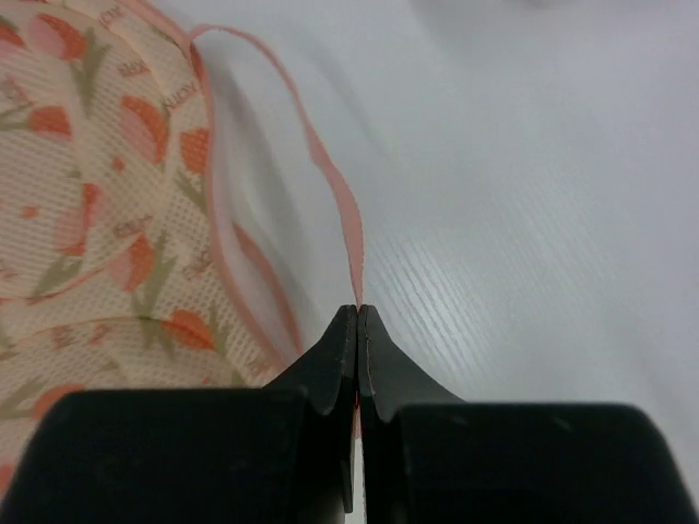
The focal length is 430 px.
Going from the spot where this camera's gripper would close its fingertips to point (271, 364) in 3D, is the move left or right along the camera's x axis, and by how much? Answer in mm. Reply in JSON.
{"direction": "left", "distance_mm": 39}

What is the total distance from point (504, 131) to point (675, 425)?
0.17m

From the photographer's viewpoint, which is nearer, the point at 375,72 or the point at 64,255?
the point at 64,255

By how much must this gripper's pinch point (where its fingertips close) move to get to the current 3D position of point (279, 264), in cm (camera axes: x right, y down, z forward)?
(-3.7, -1.8, 5.2)

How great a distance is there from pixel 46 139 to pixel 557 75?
243 mm

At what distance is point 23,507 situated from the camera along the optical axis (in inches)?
1.14

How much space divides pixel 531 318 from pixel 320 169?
5.05 inches

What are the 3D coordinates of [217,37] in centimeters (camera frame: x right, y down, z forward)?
(-6.7, -11.0, 20.6)

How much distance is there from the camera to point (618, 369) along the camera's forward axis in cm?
21.6

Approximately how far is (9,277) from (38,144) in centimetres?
5.5

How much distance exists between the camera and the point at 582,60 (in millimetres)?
227

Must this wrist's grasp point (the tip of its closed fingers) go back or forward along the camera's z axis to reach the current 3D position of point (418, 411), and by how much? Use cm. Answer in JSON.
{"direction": "back", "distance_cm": 11.7}

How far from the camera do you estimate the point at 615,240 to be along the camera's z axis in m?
0.22

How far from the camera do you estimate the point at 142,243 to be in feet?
0.59

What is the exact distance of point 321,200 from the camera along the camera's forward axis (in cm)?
20.6

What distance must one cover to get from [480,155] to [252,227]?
11.9 centimetres

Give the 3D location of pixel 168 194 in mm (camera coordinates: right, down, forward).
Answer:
(-81, -29, 184)

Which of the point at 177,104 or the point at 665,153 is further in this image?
the point at 665,153

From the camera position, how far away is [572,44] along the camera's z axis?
22.7 cm

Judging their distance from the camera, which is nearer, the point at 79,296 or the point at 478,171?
the point at 79,296

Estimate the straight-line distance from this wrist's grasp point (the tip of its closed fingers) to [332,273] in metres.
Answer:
0.06

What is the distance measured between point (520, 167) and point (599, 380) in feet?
0.38

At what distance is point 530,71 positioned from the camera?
8.78 inches

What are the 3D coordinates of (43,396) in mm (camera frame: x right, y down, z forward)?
(-129, 56, 175)

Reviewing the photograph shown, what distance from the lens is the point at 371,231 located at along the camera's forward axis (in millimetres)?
208
